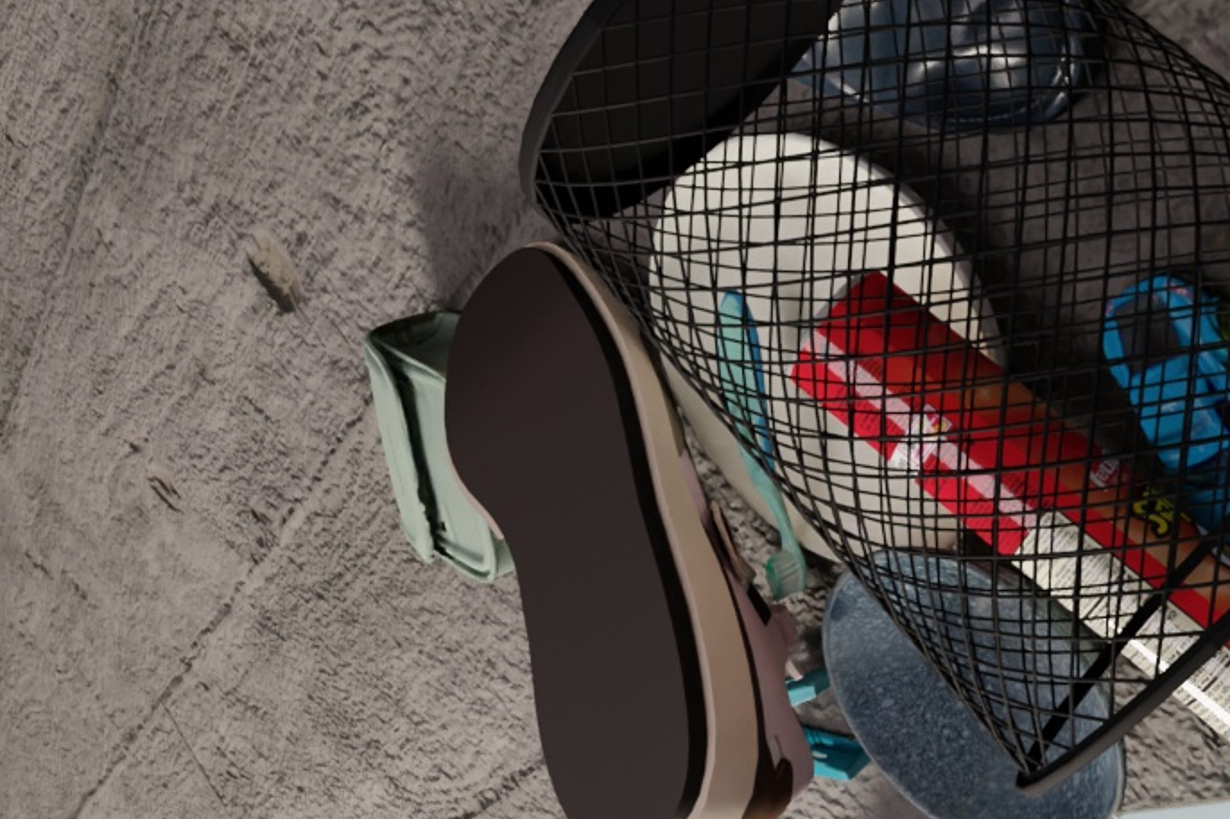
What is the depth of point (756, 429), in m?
0.660
